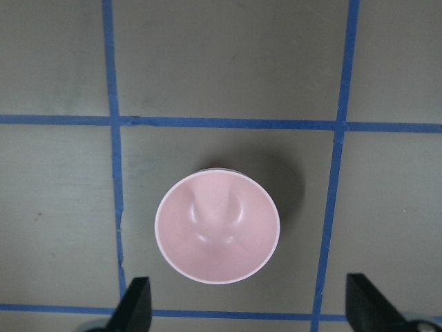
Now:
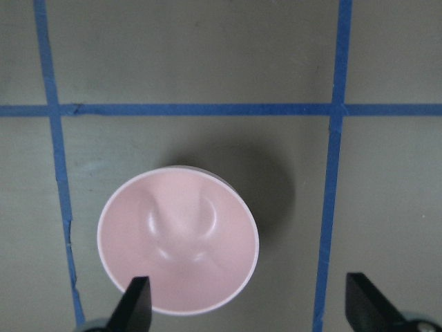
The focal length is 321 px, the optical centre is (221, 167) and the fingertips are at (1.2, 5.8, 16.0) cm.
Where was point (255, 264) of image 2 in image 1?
[275, 246]
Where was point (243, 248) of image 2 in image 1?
[265, 233]
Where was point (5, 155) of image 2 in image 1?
[72, 156]
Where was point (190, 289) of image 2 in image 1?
[221, 265]
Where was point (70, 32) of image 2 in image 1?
[132, 59]
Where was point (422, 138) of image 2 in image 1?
[405, 149]
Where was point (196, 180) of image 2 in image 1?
[228, 179]
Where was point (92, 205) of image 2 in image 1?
[141, 198]
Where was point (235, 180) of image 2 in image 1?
[258, 180]
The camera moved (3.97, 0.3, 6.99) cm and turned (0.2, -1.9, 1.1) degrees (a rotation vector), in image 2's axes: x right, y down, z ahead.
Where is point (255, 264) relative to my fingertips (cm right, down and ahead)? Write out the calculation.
In image 1: (275, 246)
Lens distortion: small
With the camera's turn undone = (275, 246) rotated by (-0.2, 1.9, -1.1) degrees = (288, 247)
Disparity in x = 288 − 255 = 33 px
Pixels from centre = 288 − 221 = 67 px
Depth = (focal length × move right − pixels from centre × move ahead) / disparity = (321 × 3.97 − 67 × 6.99) / 33 = (1274.37 − 468.33) / 33 = 806.04 / 33 = 24.4 cm
Right of the camera = (x − centre x) × depth / focal length = (255 − 221) × 24.4 / 321 = 2.6 cm
Down from the camera = (y − centre y) × depth / focal length = (264 − 167) × 24.4 / 321 = 7.4 cm
Offset = (right, down, depth) − fingertips = (2.6, 7.4, 24.4) − (1.2, 5.8, 16.0) = (1.4, 1.6, 8.4) cm
If I closed now, would that point be between the fingertips? no
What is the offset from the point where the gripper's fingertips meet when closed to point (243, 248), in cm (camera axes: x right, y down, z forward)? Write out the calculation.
In image 1: (265, 233)
Lens distortion: small
With the camera's turn undone = (265, 233) rotated by (-0.2, 1.9, -1.1) degrees = (277, 234)
Disparity in x = 277 − 243 = 34 px
Pixels from centre = 277 − 221 = 56 px
Depth = (focal length × move right − pixels from centre × move ahead) / disparity = (321 × 3.97 − 56 × 6.99) / 34 = (1274.37 − 391.44) / 34 = 882.93 / 34 = 26.0 cm
Right of the camera = (x − centre x) × depth / focal length = (243 − 221) × 26.0 / 321 = 1.8 cm
Down from the camera = (y − centre y) × depth / focal length = (248 − 167) × 26.0 / 321 = 6.6 cm
Offset = (right, down, depth) − fingertips = (1.8, 6.6, 26.0) − (1.2, 5.8, 16.0) = (0.6, 0.8, 10.0) cm
If I closed now, would that point be between the fingertips? no
